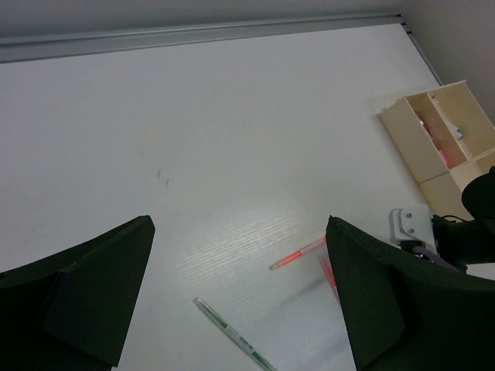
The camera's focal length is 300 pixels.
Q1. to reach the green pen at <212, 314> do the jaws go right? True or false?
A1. false

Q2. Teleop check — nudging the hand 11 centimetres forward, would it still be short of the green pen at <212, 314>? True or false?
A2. false

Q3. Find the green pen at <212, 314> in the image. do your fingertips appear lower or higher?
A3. higher

